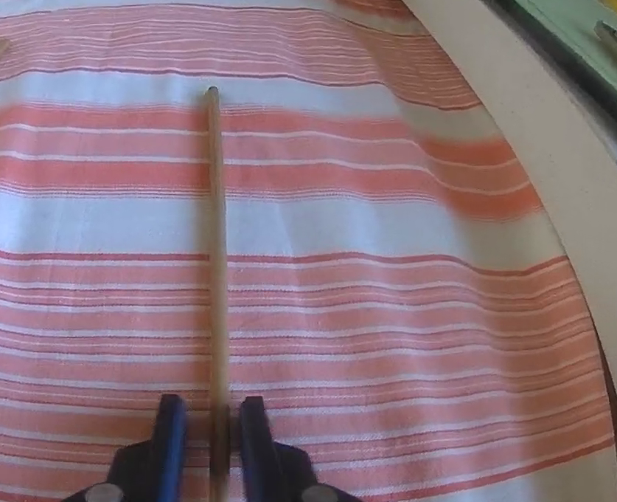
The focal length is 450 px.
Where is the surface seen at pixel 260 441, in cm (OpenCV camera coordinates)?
(-0.9, 4.0, 9.1)

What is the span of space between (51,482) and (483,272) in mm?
170

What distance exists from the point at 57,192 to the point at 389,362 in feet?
0.437

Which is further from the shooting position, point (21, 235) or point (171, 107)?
point (171, 107)

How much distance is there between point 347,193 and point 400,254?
3.3cm

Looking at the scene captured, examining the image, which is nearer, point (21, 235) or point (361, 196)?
point (21, 235)

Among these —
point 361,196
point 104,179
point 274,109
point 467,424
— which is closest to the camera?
point 467,424

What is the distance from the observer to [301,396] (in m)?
0.130

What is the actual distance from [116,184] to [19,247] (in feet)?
0.144

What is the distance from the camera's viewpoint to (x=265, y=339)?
13.8cm

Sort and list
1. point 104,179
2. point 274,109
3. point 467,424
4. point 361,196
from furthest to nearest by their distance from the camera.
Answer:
point 274,109 > point 361,196 > point 104,179 > point 467,424

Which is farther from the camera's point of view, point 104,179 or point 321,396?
point 104,179

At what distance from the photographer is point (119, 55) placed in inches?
8.07

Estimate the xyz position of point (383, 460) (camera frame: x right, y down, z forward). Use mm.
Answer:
(25, 60, 123)

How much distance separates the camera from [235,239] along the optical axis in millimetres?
156

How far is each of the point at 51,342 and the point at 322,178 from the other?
11.9 cm

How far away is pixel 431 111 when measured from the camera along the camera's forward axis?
0.231m

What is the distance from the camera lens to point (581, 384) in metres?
0.153

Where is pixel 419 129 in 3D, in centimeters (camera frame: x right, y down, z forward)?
(5.7, -6.0, 21.8)

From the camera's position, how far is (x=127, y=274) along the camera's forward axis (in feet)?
0.456

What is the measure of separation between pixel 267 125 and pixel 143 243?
0.080m

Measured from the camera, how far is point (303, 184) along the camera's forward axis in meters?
0.178

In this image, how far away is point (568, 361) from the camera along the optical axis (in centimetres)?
15.9
